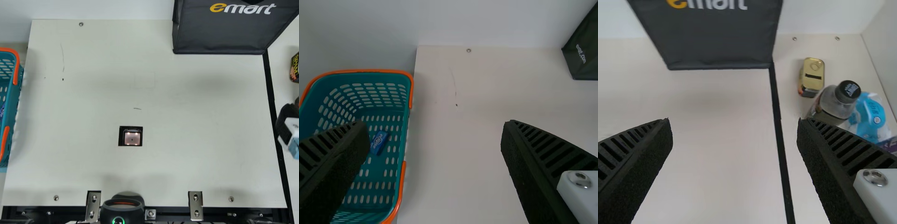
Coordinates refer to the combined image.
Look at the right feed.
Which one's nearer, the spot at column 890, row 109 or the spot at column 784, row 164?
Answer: the spot at column 784, row 164
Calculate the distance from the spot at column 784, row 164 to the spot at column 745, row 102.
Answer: 0.183 m
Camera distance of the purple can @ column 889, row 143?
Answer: 0.376 m
